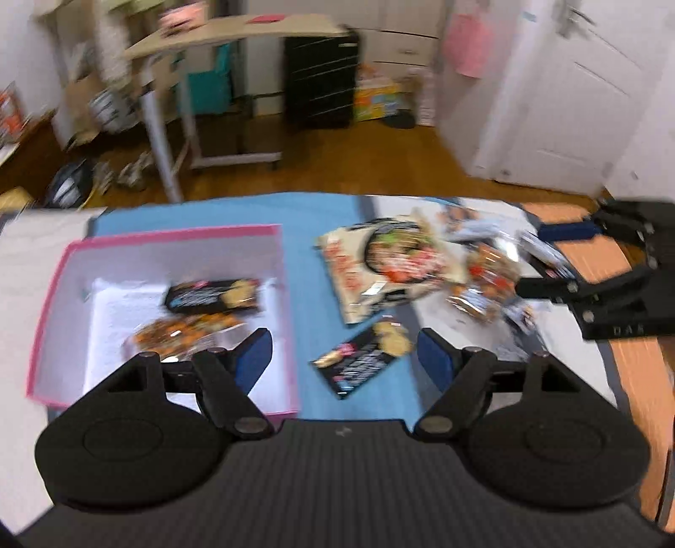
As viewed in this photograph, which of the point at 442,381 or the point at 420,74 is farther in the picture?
the point at 420,74

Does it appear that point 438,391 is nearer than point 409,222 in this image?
Yes

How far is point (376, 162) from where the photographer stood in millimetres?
1381

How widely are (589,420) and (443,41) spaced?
72.54 inches

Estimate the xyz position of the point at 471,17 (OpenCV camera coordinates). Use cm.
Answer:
(59.1, -109.8, 101.4)

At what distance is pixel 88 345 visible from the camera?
12.17 inches

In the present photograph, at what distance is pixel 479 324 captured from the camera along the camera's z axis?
398 mm

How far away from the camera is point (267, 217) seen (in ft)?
1.626

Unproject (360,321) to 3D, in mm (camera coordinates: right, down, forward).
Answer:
(26, 77, 400)

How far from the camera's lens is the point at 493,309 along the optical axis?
1.302 feet

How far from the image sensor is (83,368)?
0.942ft

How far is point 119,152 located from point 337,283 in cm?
150.5

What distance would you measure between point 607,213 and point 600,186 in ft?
6.215

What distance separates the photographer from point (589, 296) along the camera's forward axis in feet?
0.476

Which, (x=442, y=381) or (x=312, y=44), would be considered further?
(x=312, y=44)

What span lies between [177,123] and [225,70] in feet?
1.070

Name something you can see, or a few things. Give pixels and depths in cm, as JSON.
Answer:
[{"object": "orange packet", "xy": [185, 333], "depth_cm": 33.1}, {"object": "black snack packet", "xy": [213, 295], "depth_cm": 36.6}, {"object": "pink box", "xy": [168, 236], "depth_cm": 32.1}, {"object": "large noodle bag", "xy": [388, 265], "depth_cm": 40.1}, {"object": "loose black packet", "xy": [363, 358], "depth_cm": 35.2}]

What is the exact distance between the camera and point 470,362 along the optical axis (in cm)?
9.1
